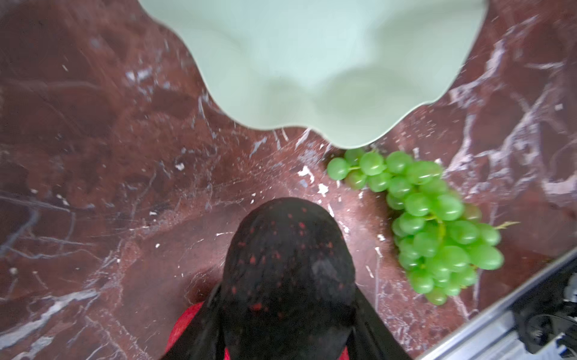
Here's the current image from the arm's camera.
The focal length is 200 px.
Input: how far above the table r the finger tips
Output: I'd estimate 9.5 centimeters.
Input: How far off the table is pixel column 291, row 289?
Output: Its height is 12.0 centimeters.
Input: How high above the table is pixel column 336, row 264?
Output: It's 11.8 centimeters up.
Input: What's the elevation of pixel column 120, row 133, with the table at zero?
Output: It's 0.0 centimeters up.
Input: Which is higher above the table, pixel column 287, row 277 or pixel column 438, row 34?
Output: Pixel column 287, row 277 is higher.
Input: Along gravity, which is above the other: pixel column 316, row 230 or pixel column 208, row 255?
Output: Pixel column 316, row 230 is higher.
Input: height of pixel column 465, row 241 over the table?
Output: Its height is 5.4 centimeters.
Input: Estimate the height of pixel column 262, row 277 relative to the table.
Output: Its height is 11.7 centimeters.
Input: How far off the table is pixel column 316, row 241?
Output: Its height is 11.6 centimeters.
